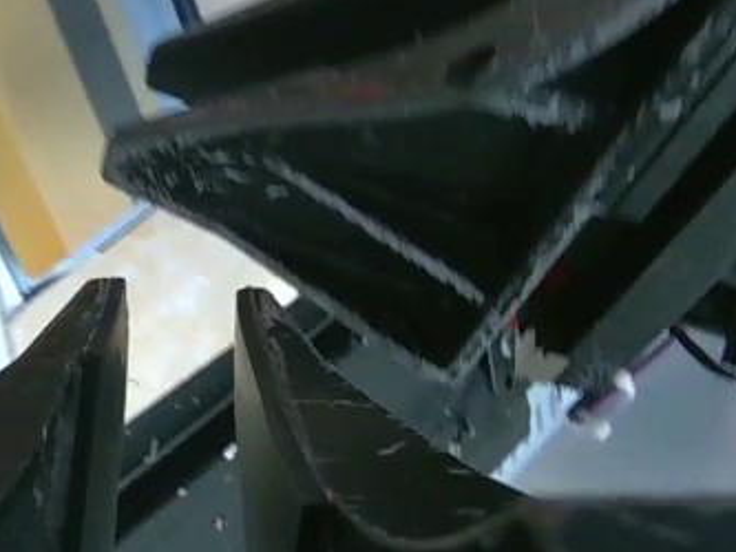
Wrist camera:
| distance from camera to the spot at x=633, y=327 | 17.3 centimetres |
| camera-nearest of the spot at x=613, y=433 and the spot at x=613, y=9 | the spot at x=613, y=9 |
| less depth (the spot at x=255, y=177 vs the spot at x=639, y=113) | the spot at x=639, y=113 |
| distance from camera to the spot at x=155, y=232 | 27.3 centimetres |
| the spot at x=354, y=466 z-depth | 8.2 centimetres |
| straight-line distance the spot at x=354, y=466 to the spot at x=255, y=177 | 10.6 centimetres |
| the spot at x=639, y=113 ↔ the spot at x=633, y=327 distance | 4.5 centimetres |
| the spot at x=613, y=9–the spot at x=155, y=232 distance | 17.0 centimetres |
